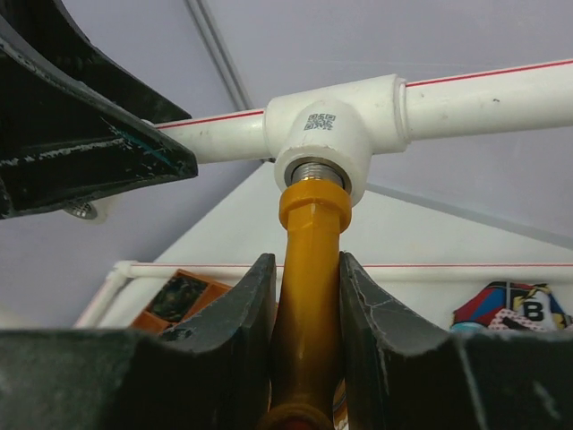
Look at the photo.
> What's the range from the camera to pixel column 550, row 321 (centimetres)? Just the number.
39.3
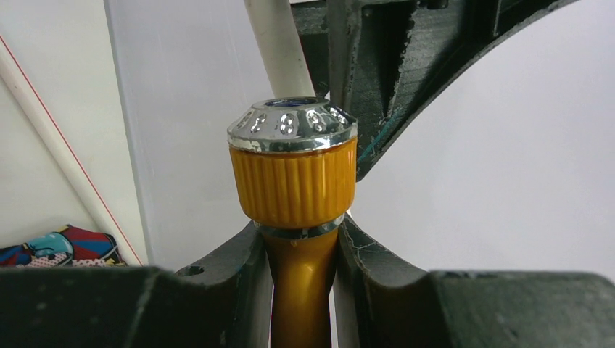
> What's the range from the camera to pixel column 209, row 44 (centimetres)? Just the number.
60.2
